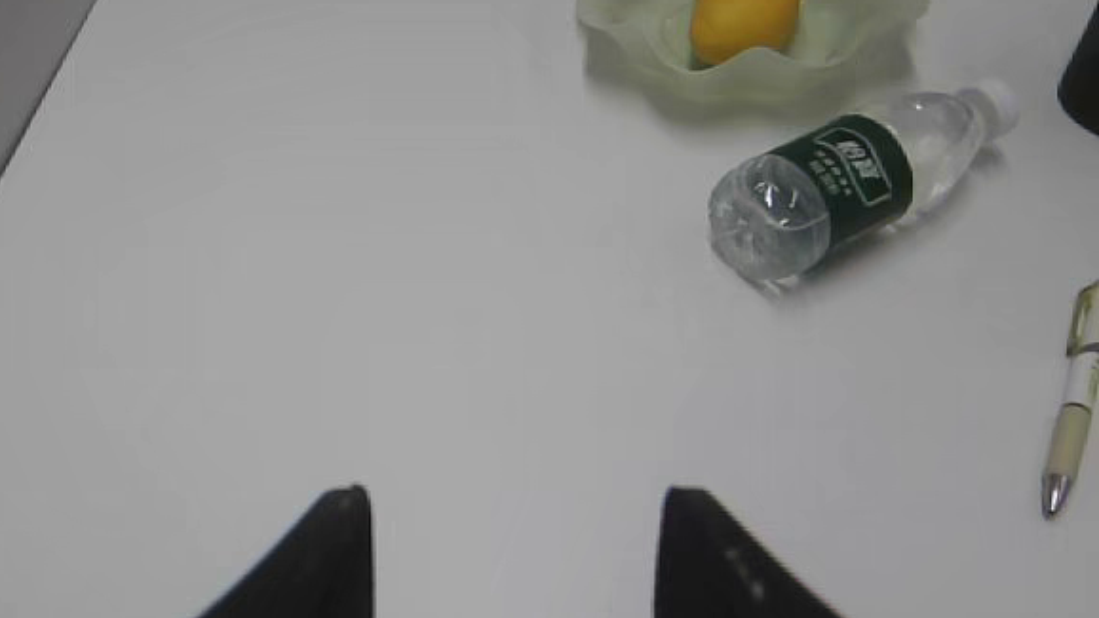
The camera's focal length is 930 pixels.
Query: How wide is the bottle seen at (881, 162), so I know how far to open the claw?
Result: 5.5 centimetres
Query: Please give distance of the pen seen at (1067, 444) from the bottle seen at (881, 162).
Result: 14.2 centimetres
